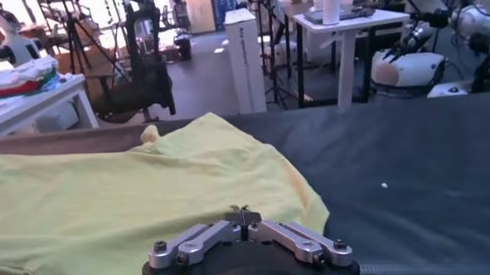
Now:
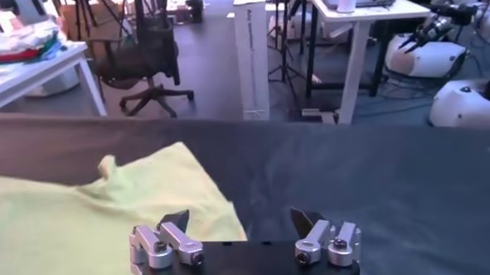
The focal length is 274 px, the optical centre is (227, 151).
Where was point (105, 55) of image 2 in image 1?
[101, 91]
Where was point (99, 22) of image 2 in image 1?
[93, 65]
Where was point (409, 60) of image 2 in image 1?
[394, 72]
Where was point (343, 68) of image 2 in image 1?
[332, 84]
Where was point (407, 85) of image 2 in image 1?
[395, 95]
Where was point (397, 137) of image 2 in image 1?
[410, 108]
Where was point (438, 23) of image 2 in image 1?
[416, 32]
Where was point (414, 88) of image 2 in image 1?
[402, 97]
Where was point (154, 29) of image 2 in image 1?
[148, 63]
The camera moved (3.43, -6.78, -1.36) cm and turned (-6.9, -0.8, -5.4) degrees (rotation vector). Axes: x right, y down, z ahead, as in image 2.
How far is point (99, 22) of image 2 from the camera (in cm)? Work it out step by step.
Match in image 1: (93, 65)
Lens distortion: small
Without the rotation = (93, 65) rotated by (6.9, 0.8, 5.4) degrees = (102, 15)
Disparity in y = 15 − 22 = -7 px, too small to triangulate
Depth ≈ 284.6 cm
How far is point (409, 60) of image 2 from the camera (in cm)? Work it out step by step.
Match in image 1: (394, 72)
Lens distortion: small
Without the rotation = (394, 72) rotated by (6.9, 0.8, 5.4) degrees = (415, 51)
Disparity in y = 51 − 60 = -9 px, too small to triangulate
Depth ≈ 217.9 cm
